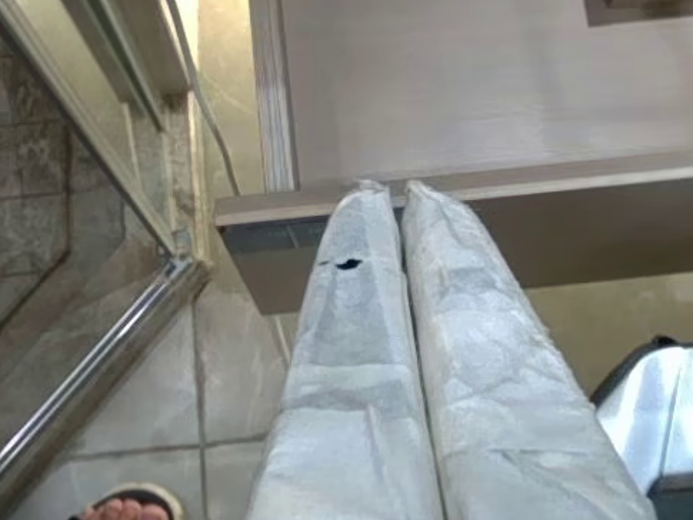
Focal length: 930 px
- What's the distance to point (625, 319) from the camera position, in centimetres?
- I'd estimate 77.6 cm.
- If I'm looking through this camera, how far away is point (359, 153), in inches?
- Depth: 23.6 in.
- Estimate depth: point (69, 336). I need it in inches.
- 28.0 in from the camera.
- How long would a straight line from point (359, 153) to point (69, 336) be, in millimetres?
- Approximately 282 mm.
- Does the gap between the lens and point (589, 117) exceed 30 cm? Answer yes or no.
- Yes.
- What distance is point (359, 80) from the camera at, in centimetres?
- 61.1 cm or so.
